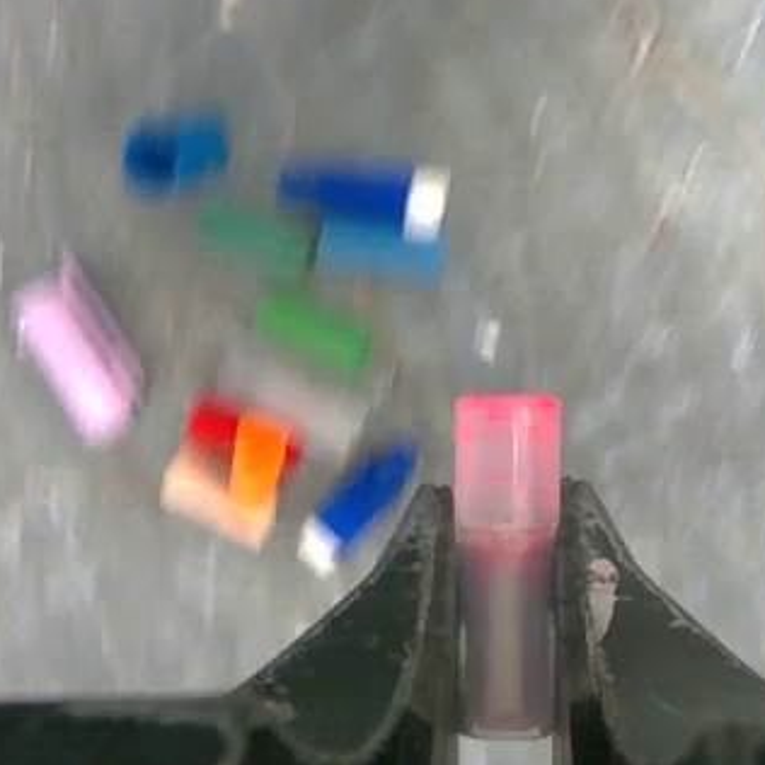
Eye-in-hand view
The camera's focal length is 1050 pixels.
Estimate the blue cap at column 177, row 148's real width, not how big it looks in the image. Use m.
0.018 m or so.

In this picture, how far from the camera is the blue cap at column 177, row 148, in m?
0.247 m, roughly.

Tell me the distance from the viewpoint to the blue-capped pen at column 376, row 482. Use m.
It's roughly 0.278 m from the lens.

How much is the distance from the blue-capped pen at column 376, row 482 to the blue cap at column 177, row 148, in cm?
Straight line: 9.8 cm.

